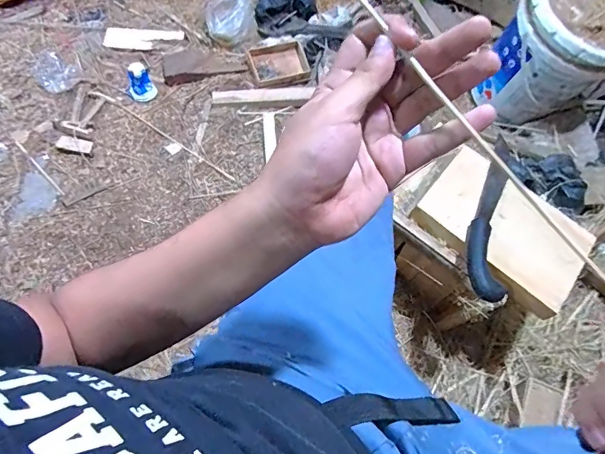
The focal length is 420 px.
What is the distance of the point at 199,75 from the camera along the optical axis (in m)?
1.20

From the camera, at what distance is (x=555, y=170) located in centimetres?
113.9

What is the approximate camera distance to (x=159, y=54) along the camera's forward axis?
120.8cm

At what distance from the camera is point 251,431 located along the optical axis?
0.861ft

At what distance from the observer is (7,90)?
1067 mm

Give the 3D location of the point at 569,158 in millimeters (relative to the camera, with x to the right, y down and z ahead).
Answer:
(722, -185, 1165)

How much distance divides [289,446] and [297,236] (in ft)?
0.43

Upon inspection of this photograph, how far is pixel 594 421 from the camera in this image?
0.25 metres

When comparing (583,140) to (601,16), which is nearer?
(601,16)

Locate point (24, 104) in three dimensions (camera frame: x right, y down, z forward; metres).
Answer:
(-0.700, -0.309, 1.054)

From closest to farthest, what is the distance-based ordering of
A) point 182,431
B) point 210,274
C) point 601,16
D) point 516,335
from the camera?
point 182,431 → point 210,274 → point 516,335 → point 601,16

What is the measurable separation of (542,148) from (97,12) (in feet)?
4.50

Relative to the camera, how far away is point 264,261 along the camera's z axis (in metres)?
0.29

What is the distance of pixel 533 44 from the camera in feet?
3.47

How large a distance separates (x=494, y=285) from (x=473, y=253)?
58mm

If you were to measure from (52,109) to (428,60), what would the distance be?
1097 mm

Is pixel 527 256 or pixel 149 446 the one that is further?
pixel 527 256

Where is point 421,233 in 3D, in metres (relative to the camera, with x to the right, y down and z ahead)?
(0.212, 0.011, 0.763)

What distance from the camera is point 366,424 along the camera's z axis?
0.35m

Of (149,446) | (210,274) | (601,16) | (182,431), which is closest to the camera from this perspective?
(149,446)

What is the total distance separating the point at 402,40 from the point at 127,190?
88.4cm

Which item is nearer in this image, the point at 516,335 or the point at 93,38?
the point at 516,335

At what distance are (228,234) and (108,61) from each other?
1129 millimetres
